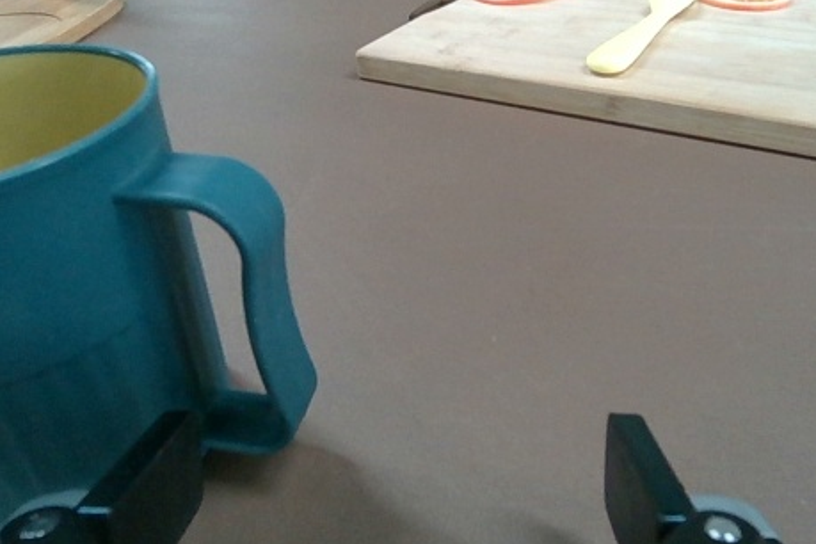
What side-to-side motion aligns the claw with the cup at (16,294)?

Probably 6.8cm to the left.

